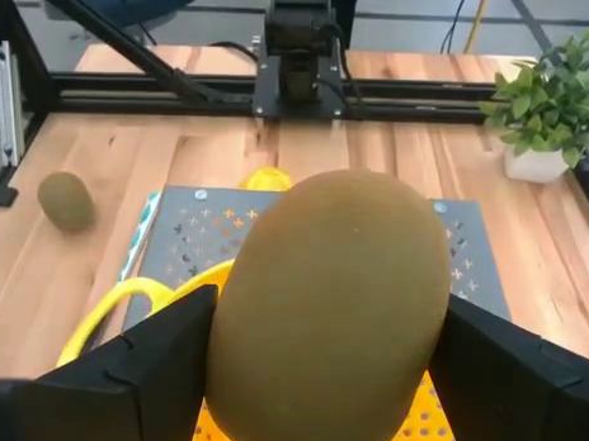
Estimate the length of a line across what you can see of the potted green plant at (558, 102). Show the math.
Actual size ≈ 11.5 cm
Opposite edges: (540, 58), (582, 157)
Apparent size = √((582 − 540)² + (157 − 58)²) = 108 px
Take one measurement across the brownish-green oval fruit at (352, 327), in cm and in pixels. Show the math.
Actual size ≈ 4.5 cm
Opposite edges: (229, 279), (429, 357)
Apparent size = √((429 − 229)² + (357 − 279)²) = 215 px
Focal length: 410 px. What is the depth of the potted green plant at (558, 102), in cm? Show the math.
Distance = focal length × actual size ÷ apparent size = 410 × 11.5 ÷ 108 = 43.7 cm
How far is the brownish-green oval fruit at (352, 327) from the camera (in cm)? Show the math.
Distance = focal length × actual size ÷ apparent size = 410 × 4.5 ÷ 215 = 8.6 cm
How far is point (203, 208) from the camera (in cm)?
29.2
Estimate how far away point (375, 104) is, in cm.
58.7
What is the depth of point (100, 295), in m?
0.418
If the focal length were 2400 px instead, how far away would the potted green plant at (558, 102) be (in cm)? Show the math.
Distance = focal length × actual size ÷ apparent size = 2400 × 11.5 ÷ 108 = 255.6 cm
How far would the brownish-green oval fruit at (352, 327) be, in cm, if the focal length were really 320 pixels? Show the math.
Distance = focal length × actual size ÷ apparent size = 320 × 4.5 ÷ 215 = 6.7 cm
